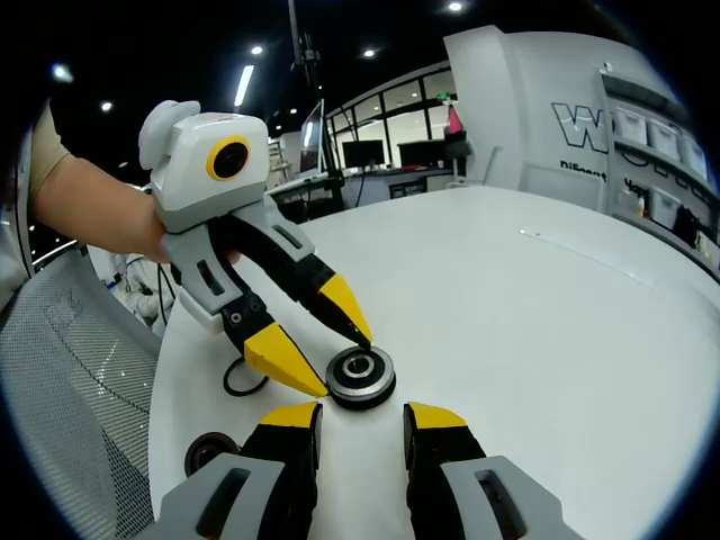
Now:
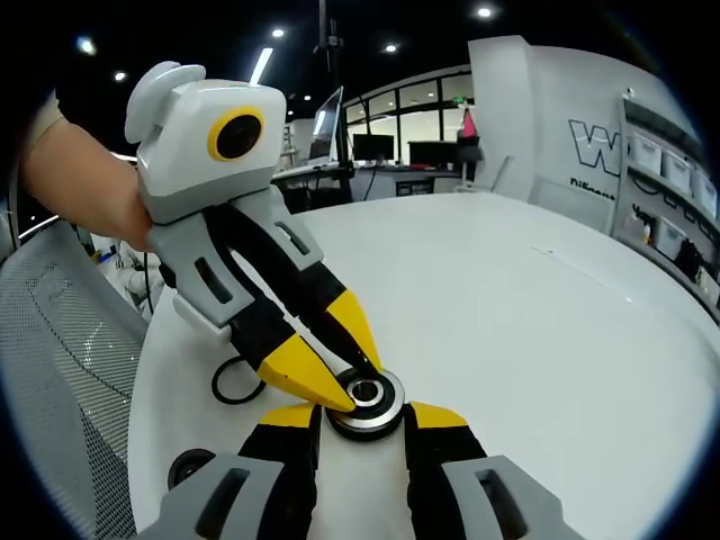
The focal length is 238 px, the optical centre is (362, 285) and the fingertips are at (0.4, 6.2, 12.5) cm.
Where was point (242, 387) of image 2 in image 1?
[248, 382]
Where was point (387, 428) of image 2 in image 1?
[378, 397]
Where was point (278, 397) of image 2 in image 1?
[279, 392]
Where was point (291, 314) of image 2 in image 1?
[292, 299]
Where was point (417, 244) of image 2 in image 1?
[407, 241]
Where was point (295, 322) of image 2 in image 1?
[294, 307]
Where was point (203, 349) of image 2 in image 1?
[214, 352]
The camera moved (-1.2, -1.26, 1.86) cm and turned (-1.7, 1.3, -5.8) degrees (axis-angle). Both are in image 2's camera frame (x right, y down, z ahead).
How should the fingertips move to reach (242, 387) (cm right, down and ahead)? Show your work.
Match in image 1: (248, 382)
Lens distortion: too large to triangulate
Estimated depth ≈ 13.6 cm
Right of the camera ≈ -8.2 cm
Down from the camera ≈ 6.9 cm
Offset = (right, down, depth) − fingertips = (-8.2, 6.9, 13.6) − (0.4, 6.2, 12.5) = (-8.6, 0.7, 1.1) cm
Would closing now pinch that exact spot? no
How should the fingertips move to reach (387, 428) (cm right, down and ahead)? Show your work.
Match in image 1: (378, 397)
Lens distortion: too large to triangulate
Estimated depth ≈ 10.5 cm
Right of the camera ≈ 1.2 cm
Down from the camera ≈ 7.3 cm
Offset = (right, down, depth) − fingertips = (1.2, 7.3, 10.5) − (0.4, 6.2, 12.5) = (0.8, 1.1, -2.0) cm
Would closing now pinch that exact spot? maybe
